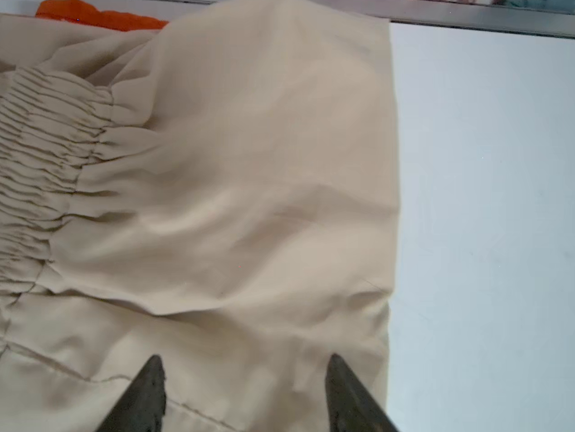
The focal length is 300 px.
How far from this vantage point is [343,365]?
0.09 meters

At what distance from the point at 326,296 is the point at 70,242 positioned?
5.81 inches

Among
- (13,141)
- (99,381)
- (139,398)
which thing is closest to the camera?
(139,398)

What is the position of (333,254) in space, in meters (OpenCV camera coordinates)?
(0.027, 0.022, 0.198)

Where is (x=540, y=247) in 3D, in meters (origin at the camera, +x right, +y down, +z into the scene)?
(0.203, 0.022, 0.287)

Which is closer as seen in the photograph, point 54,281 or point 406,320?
point 54,281

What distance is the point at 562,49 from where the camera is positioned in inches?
12.07

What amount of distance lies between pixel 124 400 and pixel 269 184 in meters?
0.13

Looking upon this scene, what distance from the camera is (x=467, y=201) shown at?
274mm

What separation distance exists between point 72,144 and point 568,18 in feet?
1.50

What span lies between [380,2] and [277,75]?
0.18 metres

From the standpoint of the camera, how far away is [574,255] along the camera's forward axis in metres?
0.29

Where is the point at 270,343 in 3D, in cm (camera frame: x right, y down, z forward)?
(-1.1, 6.8, 18.2)

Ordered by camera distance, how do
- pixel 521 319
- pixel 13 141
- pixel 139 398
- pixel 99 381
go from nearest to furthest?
pixel 139 398 < pixel 13 141 < pixel 99 381 < pixel 521 319

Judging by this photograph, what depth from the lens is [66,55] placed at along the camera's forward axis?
0.15 meters

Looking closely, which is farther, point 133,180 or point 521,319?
point 521,319

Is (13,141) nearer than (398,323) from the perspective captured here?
Yes

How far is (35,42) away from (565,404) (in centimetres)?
43.9

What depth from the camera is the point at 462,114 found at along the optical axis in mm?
278

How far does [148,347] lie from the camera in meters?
0.15

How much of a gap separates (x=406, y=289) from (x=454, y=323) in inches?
1.79

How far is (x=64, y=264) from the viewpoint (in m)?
0.14

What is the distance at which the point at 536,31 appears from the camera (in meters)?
0.33
